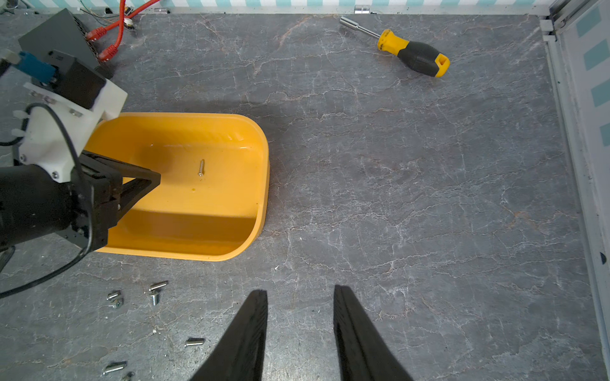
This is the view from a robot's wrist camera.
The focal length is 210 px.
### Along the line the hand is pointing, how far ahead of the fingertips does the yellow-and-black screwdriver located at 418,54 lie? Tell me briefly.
Approx. 30.3 cm.

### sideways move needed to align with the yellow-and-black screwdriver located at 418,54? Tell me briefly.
17.2 cm to the right, more or less.

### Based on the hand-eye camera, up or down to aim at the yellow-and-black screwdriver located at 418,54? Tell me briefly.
Nudge it up.

